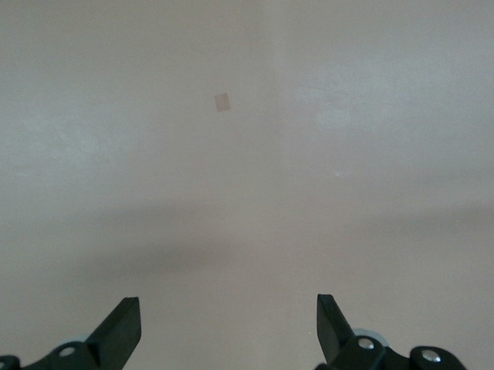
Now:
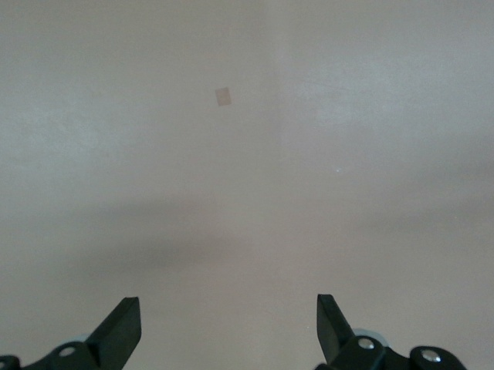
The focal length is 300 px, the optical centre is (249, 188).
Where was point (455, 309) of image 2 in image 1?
[458, 312]
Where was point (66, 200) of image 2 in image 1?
[67, 207]
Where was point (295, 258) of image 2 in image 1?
[295, 262]
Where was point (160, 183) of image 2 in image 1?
[160, 188]
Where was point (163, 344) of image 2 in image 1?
[164, 349]
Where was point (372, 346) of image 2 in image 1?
on the gripper
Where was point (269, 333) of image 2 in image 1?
[271, 337]
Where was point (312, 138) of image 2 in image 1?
[312, 142]
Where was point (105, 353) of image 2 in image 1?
on the gripper
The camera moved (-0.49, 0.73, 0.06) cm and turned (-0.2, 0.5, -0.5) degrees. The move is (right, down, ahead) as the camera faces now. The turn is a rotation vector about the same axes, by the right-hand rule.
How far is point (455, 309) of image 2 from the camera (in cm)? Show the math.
Match in image 1: (458, 312)
Lens distortion: small
With the camera's turn undone = (458, 312) rotated by (0.2, -0.5, 0.5) degrees = (453, 312)
Disparity in y = 312 - 309 = 3 px, too small to triangulate
Depth ≈ 59.3 cm
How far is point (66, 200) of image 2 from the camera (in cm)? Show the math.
Match in image 1: (67, 207)
Lens distortion: small
With the camera's turn undone = (67, 207) rotated by (0.2, -0.5, 0.5) degrees = (63, 204)
Disparity in y = 204 - 200 = 4 px, too small to triangulate
Depth ≈ 55.3 cm
